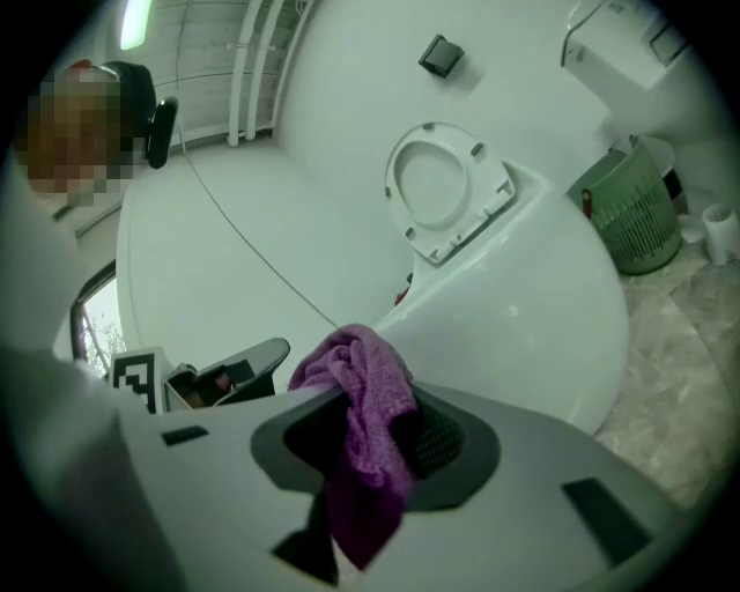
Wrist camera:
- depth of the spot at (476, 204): 374mm.
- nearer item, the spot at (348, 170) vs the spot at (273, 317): The spot at (273, 317).
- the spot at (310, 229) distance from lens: 1026mm.
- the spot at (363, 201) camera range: 1083mm.
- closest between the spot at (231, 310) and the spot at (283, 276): The spot at (231, 310).
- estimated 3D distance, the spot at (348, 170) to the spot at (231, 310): 1076mm.
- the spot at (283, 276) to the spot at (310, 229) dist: 386mm.
